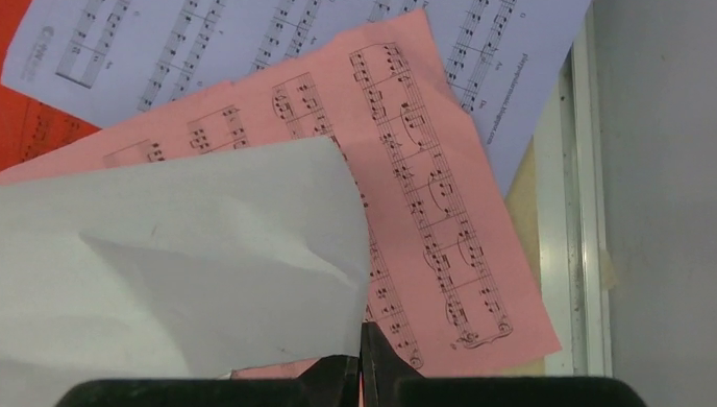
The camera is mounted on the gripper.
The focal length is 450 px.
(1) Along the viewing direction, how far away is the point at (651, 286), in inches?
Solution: 9.9 in
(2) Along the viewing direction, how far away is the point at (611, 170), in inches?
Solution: 11.1 in
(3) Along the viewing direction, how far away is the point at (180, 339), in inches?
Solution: 8.0 in
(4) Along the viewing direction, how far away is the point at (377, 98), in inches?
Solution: 10.1 in
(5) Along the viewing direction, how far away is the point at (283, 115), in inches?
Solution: 10.2 in
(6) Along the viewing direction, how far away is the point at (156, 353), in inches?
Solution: 7.9 in
